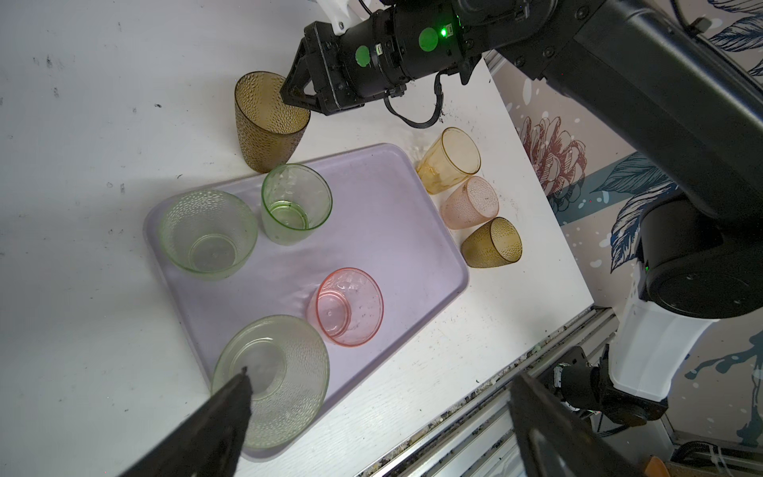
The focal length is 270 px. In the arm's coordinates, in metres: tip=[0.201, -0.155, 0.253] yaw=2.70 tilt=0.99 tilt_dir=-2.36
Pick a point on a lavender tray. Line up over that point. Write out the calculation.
Lavender tray: at (372, 231)
Spot straight below the gripper: (293, 377)
Offset right in the picture ~ 0.114 m
Offset up in the picture ~ 0.181 m
Picture right, in the arm's axes = (cos(yaw), sin(yaw)) = (cos(2.70), sin(2.70)) = (-0.904, 0.427)
Picture up, in the arm's axes = (-sin(yaw), cos(yaw)) = (-0.427, -0.904)
Move = offset right * picture right + offset up * picture up = 0.114 * (-0.904, 0.427) + 0.181 * (-0.427, -0.904) = (-0.180, -0.115) m
Goal = tip + move = (0.201, -0.155) + (-0.180, -0.115) = (0.021, -0.270) m
Distance to move = sqrt((-0.180)**2 + (-0.115)**2) = 0.214 m
Already lined up (within 0.02 m)? 0.214 >= 0.02, so no
